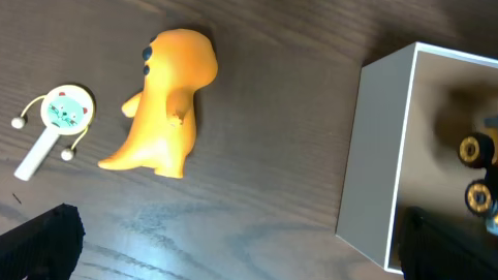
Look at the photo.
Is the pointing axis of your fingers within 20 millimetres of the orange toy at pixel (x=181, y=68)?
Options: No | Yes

No

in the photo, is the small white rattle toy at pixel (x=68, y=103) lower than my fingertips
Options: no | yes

no

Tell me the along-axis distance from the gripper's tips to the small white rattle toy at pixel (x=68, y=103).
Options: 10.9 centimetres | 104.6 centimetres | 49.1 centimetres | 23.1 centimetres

23.1 centimetres

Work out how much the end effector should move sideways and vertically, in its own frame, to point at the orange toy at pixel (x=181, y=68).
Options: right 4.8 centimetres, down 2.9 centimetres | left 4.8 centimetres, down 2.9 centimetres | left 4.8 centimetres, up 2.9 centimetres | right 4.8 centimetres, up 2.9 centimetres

left 4.8 centimetres, down 2.9 centimetres

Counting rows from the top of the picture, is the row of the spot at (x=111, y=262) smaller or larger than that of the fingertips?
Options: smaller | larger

larger

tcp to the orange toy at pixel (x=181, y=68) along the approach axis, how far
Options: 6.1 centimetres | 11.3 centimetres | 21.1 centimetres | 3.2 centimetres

21.1 centimetres

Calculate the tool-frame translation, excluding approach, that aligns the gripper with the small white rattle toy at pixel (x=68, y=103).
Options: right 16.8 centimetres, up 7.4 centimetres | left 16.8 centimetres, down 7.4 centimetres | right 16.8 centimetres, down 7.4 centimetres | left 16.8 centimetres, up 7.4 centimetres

left 16.8 centimetres, down 7.4 centimetres

